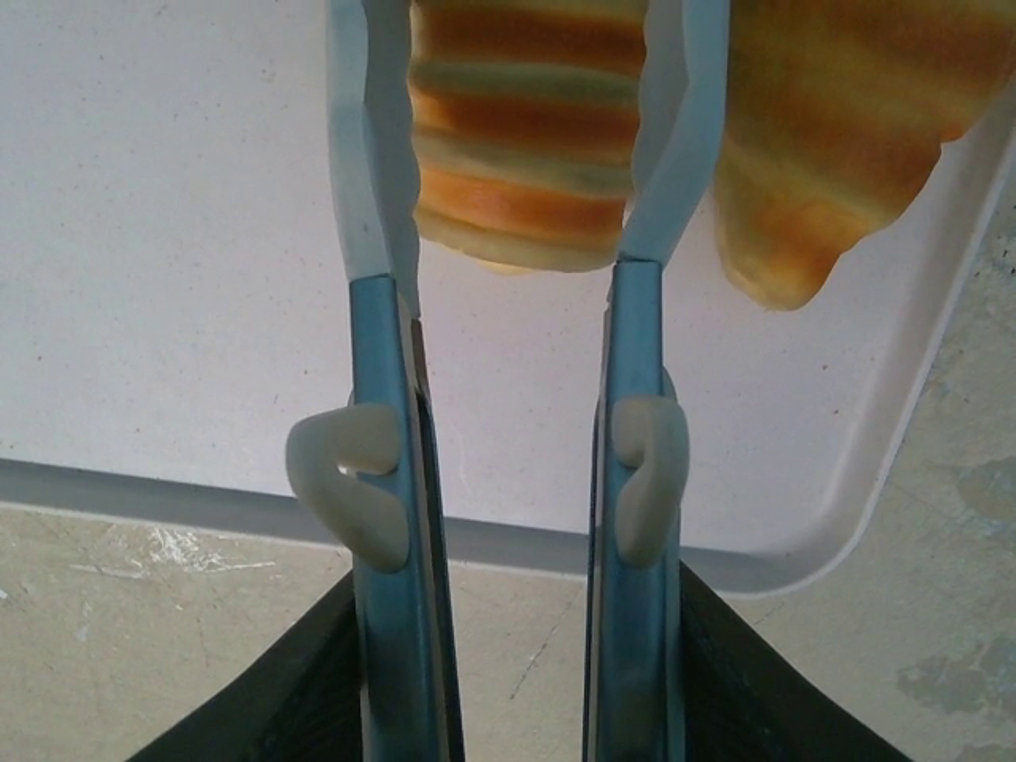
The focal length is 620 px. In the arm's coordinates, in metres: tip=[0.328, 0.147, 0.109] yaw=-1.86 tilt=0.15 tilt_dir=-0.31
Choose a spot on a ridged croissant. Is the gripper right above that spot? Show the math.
Ridged croissant: pixel (848, 91)
Spot straight below the gripper: (517, 377)
Offset right in the image: about 0.069 m
Offset up in the image: about 0.076 m
Image right, in the arm's axes = (cos(yaw), sin(yaw)) = (cos(-1.86), sin(-1.86)) = (-0.285, -0.958)
Image up, in the arm's axes = (-sin(yaw), cos(yaw)) = (0.958, -0.285)
Move = offset right * image right + offset up * image up = 0.069 * (-0.285, -0.958) + 0.076 * (0.958, -0.285) = (0.053, -0.088) m
Target = tip + move = (0.328, 0.147) + (0.053, -0.088) = (0.381, 0.059) m
Distance to move = sqrt(0.053^2 + (-0.088)^2) = 0.103 m
Lined up (within 0.02 m)? 0.103 >= 0.02, so no
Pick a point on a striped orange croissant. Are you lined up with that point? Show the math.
Striped orange croissant: pixel (524, 86)
Spot straight below the gripper: (517, 377)
Offset right in the image: about 0.003 m
Offset up in the image: about 0.077 m
Image right, in the arm's axes = (cos(yaw), sin(yaw)) = (cos(-1.86), sin(-1.86)) = (-0.285, -0.958)
Image up, in the arm's axes = (-sin(yaw), cos(yaw)) = (0.958, -0.285)
Move = offset right * image right + offset up * image up = 0.003 * (-0.285, -0.958) + 0.077 * (0.958, -0.285) = (0.073, -0.025) m
Target = tip + move = (0.328, 0.147) + (0.073, -0.025) = (0.401, 0.122) m
Distance to move = sqrt(0.073^2 + (-0.025)^2) = 0.077 m
Lined up (within 0.02 m)? 0.077 >= 0.02, so no
